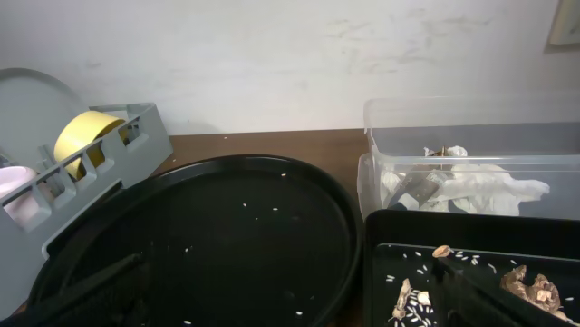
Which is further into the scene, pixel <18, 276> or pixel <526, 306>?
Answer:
pixel <18, 276>
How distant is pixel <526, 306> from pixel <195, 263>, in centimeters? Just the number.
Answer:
31.9
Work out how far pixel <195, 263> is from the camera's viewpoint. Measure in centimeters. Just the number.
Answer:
32.9
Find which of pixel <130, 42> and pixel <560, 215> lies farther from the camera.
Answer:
pixel <130, 42>
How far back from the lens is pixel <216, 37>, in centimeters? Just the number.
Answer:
56.5
